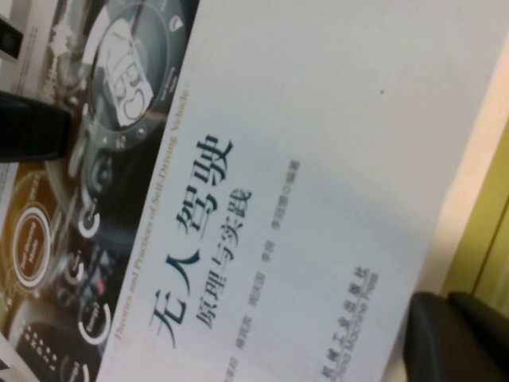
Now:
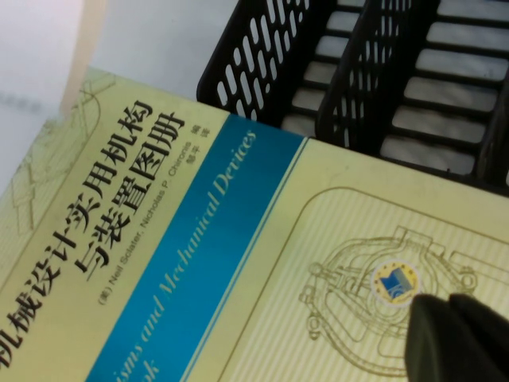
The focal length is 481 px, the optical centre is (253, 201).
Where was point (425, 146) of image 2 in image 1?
out of view
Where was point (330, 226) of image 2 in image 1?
out of view
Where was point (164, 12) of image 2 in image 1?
out of view
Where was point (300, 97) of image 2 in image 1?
out of view
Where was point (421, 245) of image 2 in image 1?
out of view
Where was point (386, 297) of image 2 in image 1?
out of view
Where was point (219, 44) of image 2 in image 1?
out of view
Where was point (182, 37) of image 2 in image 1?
out of view
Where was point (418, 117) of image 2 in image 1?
out of view
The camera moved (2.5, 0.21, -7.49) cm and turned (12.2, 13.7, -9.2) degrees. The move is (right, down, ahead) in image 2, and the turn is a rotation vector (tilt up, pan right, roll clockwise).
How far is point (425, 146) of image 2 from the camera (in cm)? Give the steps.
In image 1: out of view, so can't triangulate
Depth ≈ 33.2 cm
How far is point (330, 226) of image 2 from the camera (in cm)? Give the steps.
In image 1: out of view, so can't triangulate
Depth ≈ 19.8 cm
